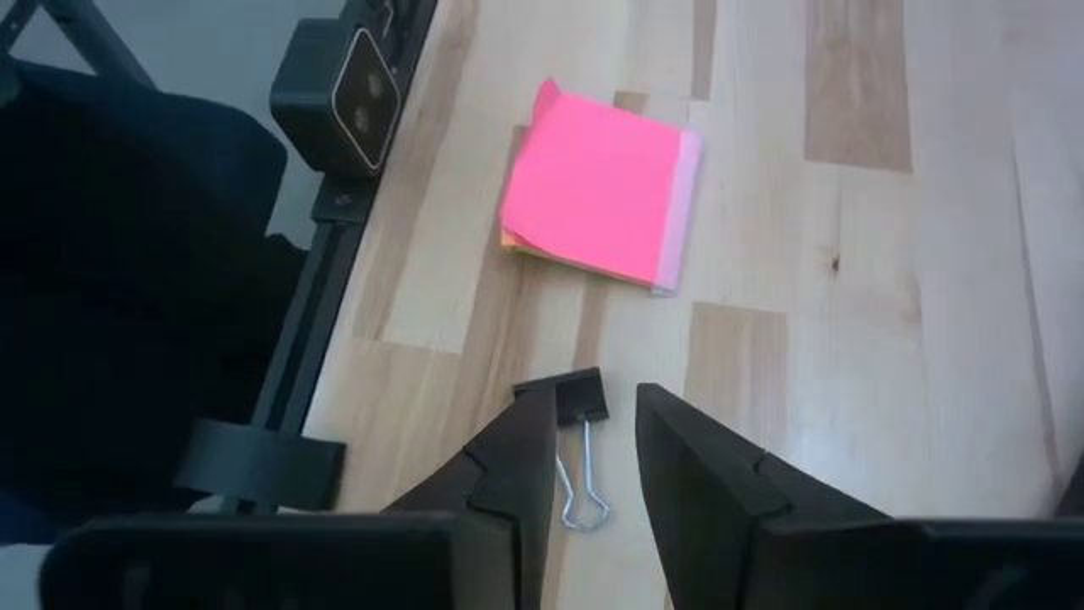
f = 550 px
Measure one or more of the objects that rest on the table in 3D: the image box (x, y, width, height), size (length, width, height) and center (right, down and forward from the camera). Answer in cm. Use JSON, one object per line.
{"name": "pink sticky note pad", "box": [501, 80, 200, 211], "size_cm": [7.4, 7.3, 2.1], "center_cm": [2.7, -4.9, 23.0]}

